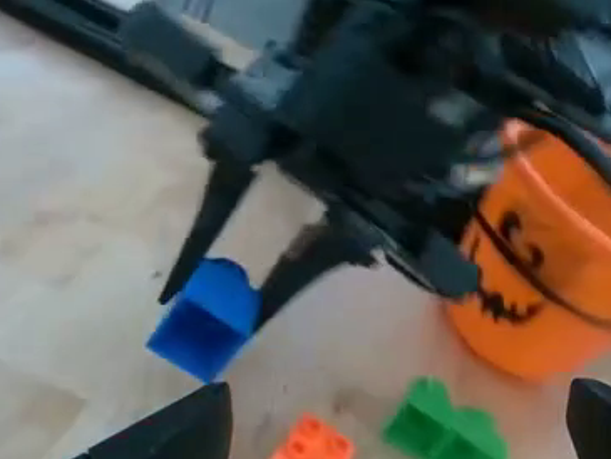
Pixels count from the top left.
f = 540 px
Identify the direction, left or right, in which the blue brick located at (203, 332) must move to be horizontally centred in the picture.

Right

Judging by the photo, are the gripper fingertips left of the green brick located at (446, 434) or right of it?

Left

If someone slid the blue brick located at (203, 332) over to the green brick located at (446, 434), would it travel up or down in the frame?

Down

